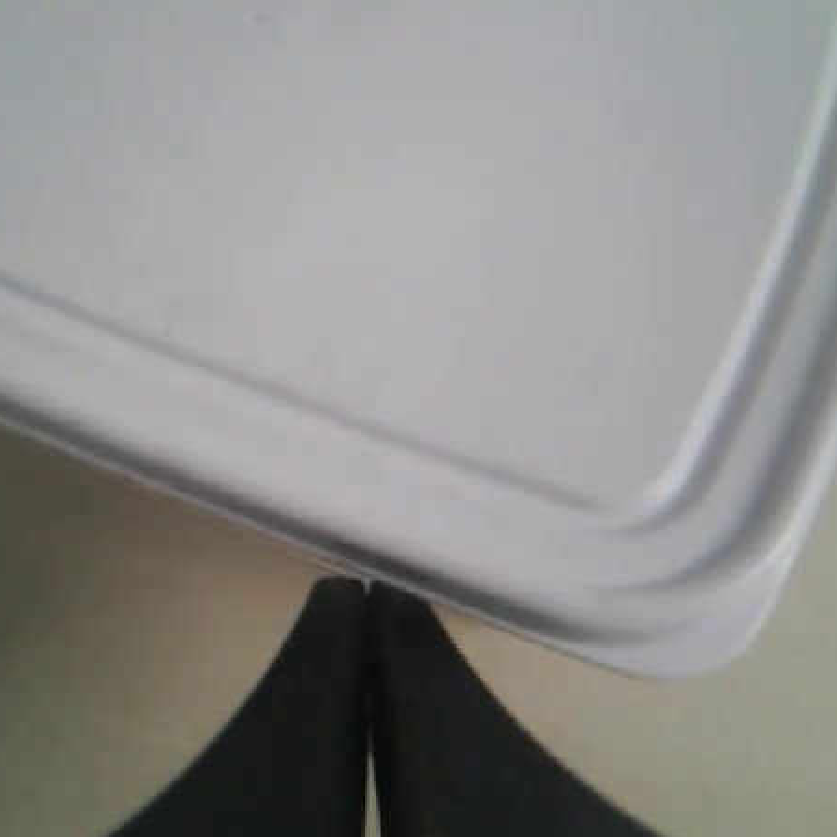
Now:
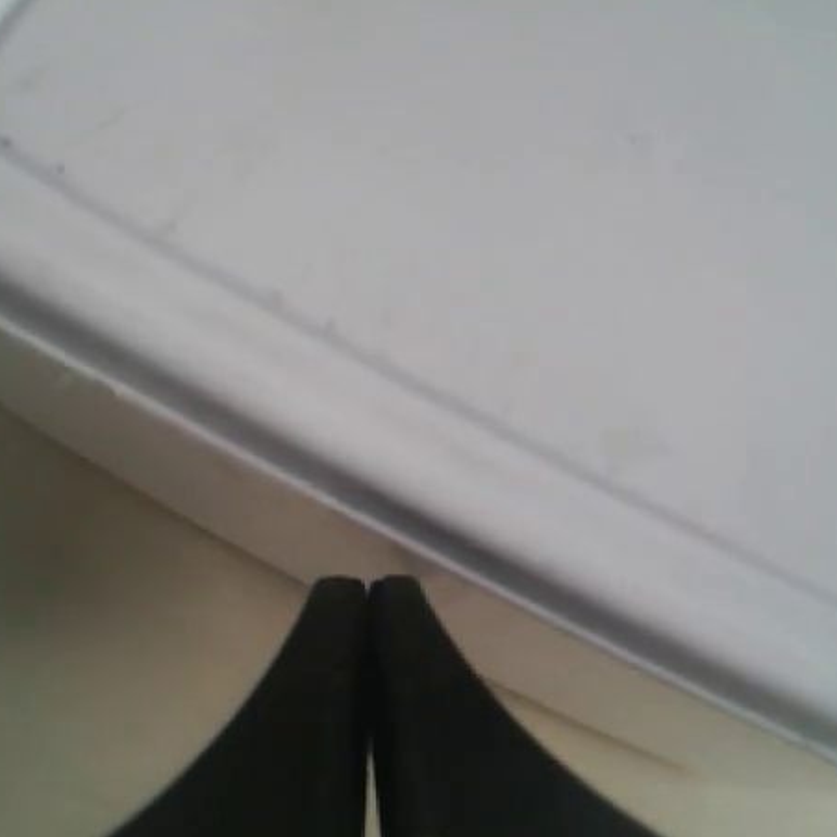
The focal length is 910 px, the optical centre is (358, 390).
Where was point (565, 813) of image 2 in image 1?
on the gripper
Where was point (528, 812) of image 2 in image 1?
on the gripper
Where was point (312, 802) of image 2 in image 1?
on the gripper
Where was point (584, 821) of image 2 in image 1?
on the gripper
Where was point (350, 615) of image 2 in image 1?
on the gripper
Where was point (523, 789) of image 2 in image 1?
on the gripper
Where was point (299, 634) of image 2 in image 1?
on the gripper
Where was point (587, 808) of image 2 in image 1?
on the gripper
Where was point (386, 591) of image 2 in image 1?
on the gripper
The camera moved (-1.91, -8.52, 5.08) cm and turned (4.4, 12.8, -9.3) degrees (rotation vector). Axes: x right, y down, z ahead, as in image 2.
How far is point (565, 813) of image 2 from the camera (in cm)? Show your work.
Match in image 1: it moves with the camera, so can't triangulate
Depth by eye ≈ 6.8 cm
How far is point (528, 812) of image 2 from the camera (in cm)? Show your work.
Match in image 1: it moves with the camera, so can't triangulate
Depth by eye ≈ 6.8 cm
